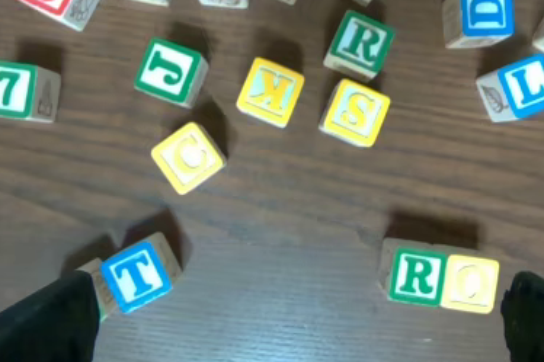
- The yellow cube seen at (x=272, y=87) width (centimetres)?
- 3.0 centimetres.
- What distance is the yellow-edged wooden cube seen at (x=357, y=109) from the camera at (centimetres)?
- 26.3 centimetres.
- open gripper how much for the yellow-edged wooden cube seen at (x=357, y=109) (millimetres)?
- 32 millimetres.
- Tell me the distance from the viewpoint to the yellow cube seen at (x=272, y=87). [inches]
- 10.3 inches.
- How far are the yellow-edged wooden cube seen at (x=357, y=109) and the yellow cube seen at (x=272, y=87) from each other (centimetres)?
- 4.8 centimetres.
